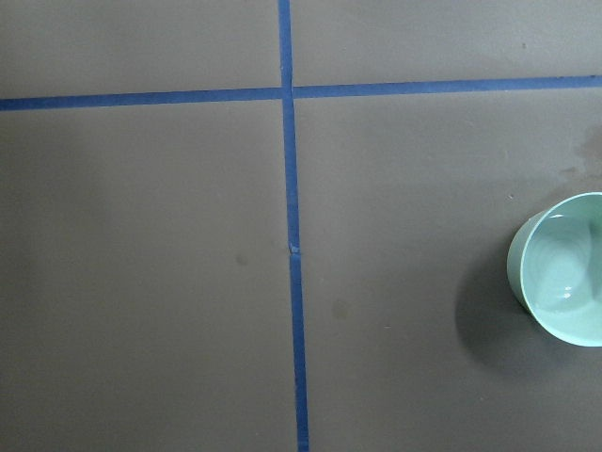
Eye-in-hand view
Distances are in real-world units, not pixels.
- What is the distance between the spot at (x=383, y=31) and the spot at (x=400, y=268), measured point to point? Answer in a sentence.
- It comes to 200mm.
- distance the spot at (x=259, y=234) and the spot at (x=487, y=169)
Answer in a sentence.
- My estimate is 202mm.
- Range to the spot at (x=259, y=234)? Tell me briefly.
- Roughly 368mm from the viewpoint.
- How far from the spot at (x=457, y=262) is the spot at (x=230, y=300)? Tell me briefly.
- Looks like 195mm.
- What's the distance to the spot at (x=457, y=262) from the camera position? Tell me briefly.
- About 373mm.
- What's the camera depth reading for the spot at (x=487, y=169)? Tell me briefly.
- Around 373mm.
- Say the depth of the spot at (x=28, y=217). Answer in a sentence.
- The camera is 361mm from the spot at (x=28, y=217).
- What depth would a depth sensor at the camera report for the spot at (x=383, y=31)? Answer in a sentence.
- The spot at (x=383, y=31) sits about 368mm away.
